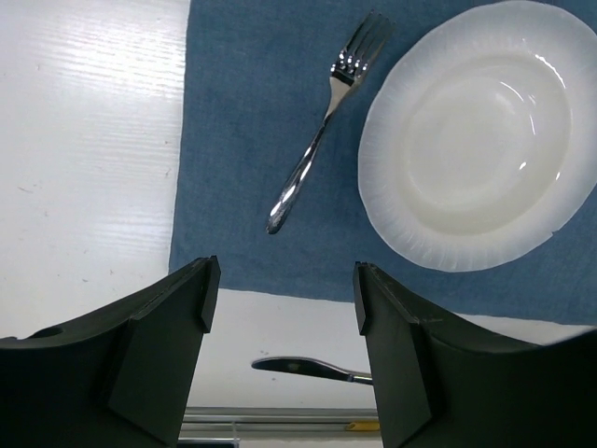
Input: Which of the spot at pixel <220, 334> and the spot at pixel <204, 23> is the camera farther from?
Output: spot at pixel <220, 334>
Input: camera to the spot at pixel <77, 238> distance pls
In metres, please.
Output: 0.317
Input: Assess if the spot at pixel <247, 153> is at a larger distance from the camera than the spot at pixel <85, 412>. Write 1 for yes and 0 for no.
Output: 1
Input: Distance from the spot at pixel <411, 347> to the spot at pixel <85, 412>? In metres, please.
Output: 0.066
